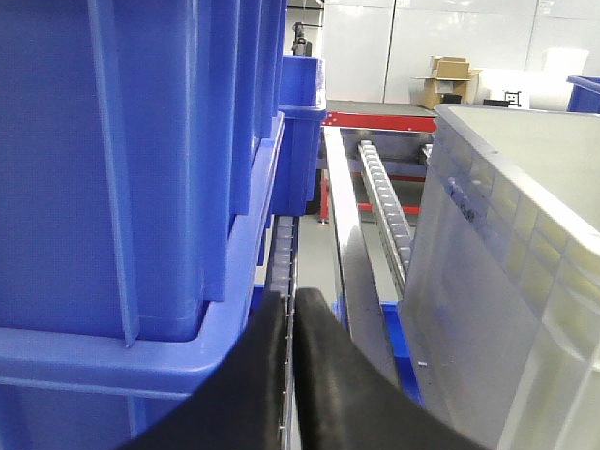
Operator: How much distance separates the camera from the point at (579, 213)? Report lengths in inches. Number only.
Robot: 17.9
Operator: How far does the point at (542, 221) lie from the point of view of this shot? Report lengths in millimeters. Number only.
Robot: 230
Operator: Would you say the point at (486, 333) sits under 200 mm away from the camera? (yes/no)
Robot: no
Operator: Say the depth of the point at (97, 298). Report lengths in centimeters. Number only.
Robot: 20.3
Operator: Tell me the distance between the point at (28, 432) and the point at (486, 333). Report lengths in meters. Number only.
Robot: 0.265
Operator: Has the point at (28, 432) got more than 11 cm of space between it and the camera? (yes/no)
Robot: yes
